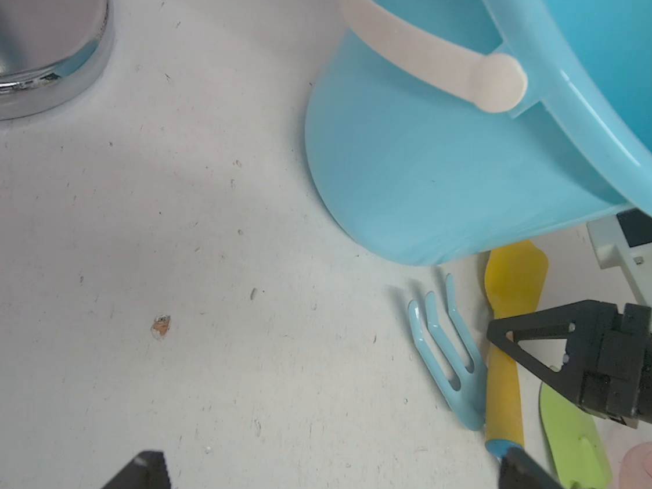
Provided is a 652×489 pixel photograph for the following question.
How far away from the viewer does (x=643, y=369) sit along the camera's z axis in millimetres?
260

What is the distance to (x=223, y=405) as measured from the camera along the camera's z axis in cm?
21.1

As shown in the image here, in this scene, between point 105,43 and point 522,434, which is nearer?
point 105,43

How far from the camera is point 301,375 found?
0.794 ft

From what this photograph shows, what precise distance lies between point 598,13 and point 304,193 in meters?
0.226

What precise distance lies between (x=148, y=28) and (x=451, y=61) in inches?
8.10

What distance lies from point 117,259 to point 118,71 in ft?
0.358

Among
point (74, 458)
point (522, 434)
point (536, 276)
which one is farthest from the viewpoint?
point (536, 276)

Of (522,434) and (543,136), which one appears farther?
(522,434)

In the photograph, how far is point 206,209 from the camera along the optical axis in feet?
0.768

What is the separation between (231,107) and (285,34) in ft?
0.301

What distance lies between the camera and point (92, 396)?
0.178 m

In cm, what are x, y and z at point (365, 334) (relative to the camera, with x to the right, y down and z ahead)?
(2.7, 5.8, 27.7)

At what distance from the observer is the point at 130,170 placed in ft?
0.704

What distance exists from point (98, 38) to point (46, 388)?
0.561 feet

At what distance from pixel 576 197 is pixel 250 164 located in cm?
18.1

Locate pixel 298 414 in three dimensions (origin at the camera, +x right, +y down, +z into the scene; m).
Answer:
(-0.017, 0.094, 0.234)

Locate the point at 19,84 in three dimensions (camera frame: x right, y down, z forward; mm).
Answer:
(-149, -73, 176)

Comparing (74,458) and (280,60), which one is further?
(280,60)

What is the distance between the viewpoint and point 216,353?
216 millimetres

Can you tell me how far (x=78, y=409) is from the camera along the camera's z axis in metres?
0.174

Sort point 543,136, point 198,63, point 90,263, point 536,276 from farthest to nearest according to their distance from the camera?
point 536,276 → point 198,63 → point 90,263 → point 543,136

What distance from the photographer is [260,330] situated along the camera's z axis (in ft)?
0.767
